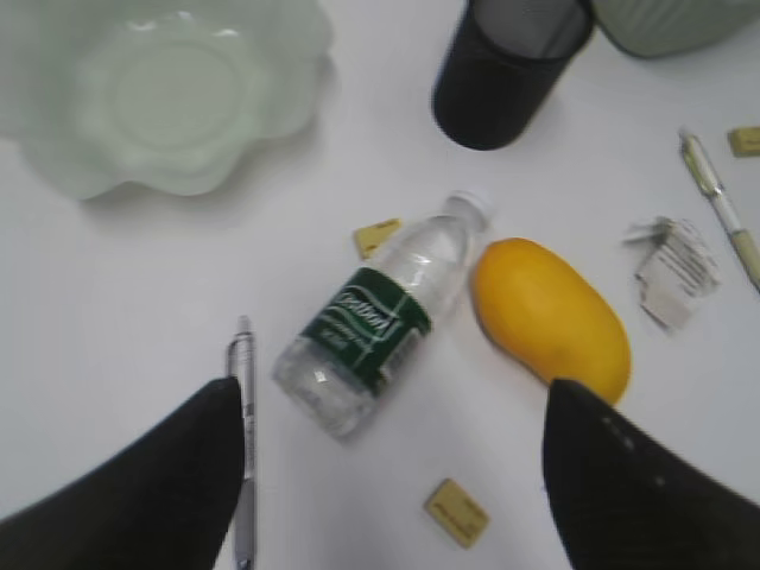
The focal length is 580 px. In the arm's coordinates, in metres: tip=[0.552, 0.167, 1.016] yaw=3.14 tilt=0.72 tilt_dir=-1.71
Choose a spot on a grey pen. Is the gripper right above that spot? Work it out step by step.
Grey pen: at (241, 367)
Going straight down, the gripper lands at: (337, 456)
Offset right in the image ≈ -0.059 m
Offset up in the image ≈ 0.049 m
Image right, in the arm's axes = (cos(yaw), sin(yaw)) = (cos(3.14), sin(3.14)) = (-1.000, 0.002)
Image up, in the arm's axes = (-sin(yaw), cos(yaw)) = (-0.002, -1.000)
Move = offset right × image right + offset up × image up = -0.059 × (-1.000, 0.002) + 0.049 × (-0.002, -1.000) = (0.059, -0.049) m
Target = tip + move = (0.552, 0.167) + (0.059, -0.049) = (0.611, 0.118) m
Distance to move = √(0.059² + (-0.049)²) = 0.077 m
Lined up (within 0.02 m)? 0.077 ≥ 0.02, so no
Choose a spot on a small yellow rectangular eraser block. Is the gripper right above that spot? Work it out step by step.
Small yellow rectangular eraser block: at (453, 507)
Going straight down, the gripper lands at: (337, 456)
Offset right in the image ≈ 0.066 m
Offset up in the image ≈ -0.027 m
Image right, in the arm's axes = (cos(yaw), sin(yaw)) = (cos(3.14), sin(3.14)) = (-1.000, 0.002)
Image up, in the arm's axes = (-sin(yaw), cos(yaw)) = (-0.002, -1.000)
Move = offset right × image right + offset up × image up = 0.066 × (-1.000, 0.002) + (-0.027) × (-0.002, -1.000) = (-0.066, 0.027) m
Target = tip + move = (0.552, 0.167) + (-0.066, 0.027) = (0.486, 0.194) m
Distance to move = √((-0.066)² + 0.027²) = 0.071 m
Lined up (within 0.02 m)? 0.071 ≥ 0.02, so no
